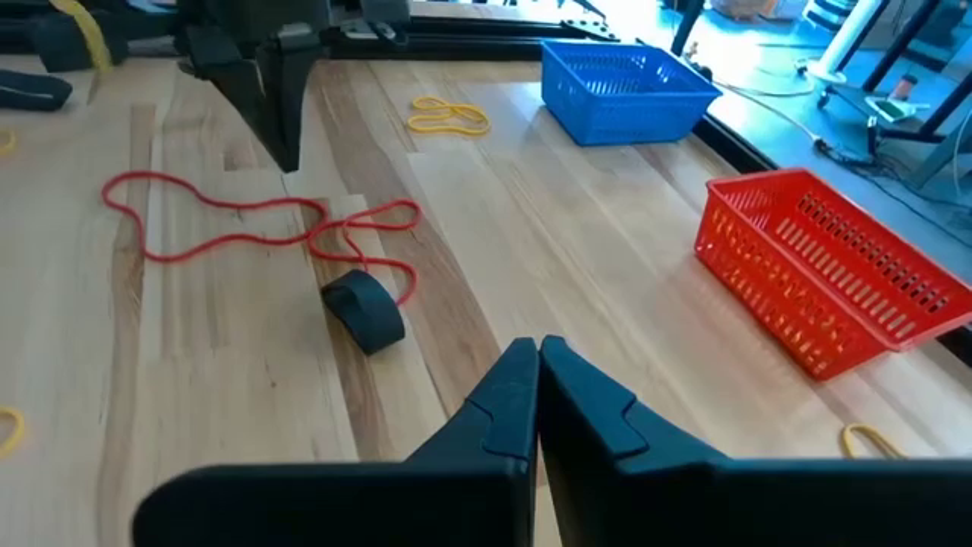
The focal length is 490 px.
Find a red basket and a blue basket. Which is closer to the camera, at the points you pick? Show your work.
Red basket: at (801, 280), depth ≈ 29.3 cm
Blue basket: at (626, 98), depth ≈ 42.7 cm
Compare the depths: 29.3 < 42.7
Closer: red basket
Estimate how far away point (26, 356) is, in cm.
22.5
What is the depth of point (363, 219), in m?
0.335
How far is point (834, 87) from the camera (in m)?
3.216
